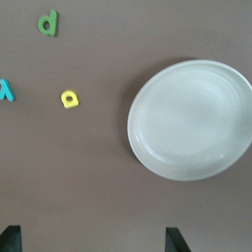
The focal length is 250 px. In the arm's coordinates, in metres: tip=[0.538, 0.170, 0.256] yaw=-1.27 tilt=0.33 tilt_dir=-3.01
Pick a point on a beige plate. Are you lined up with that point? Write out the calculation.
Beige plate: at (192, 121)
Going straight down, the gripper lands at: (112, 111)
Offset right in the picture ≈ 0.129 m
Offset up in the picture ≈ -0.014 m
Picture right, in the arm's axes = (cos(yaw), sin(yaw)) = (cos(-1.27), sin(-1.27)) = (0.296, -0.955)
Picture up, in the arm's axes = (-sin(yaw), cos(yaw)) = (0.955, 0.296)
Move = offset right · picture right + offset up · picture up = 0.129 · (0.296, -0.955) + (-0.014) · (0.955, 0.296) = (0.025, -0.127) m
Goal = tip + move = (0.538, 0.170) + (0.025, -0.127) = (0.563, 0.043) m
Distance to move = √(0.025² + (-0.127)²) = 0.129 m
Lined up (within 0.02 m)? 0.129 ≥ 0.02, so no
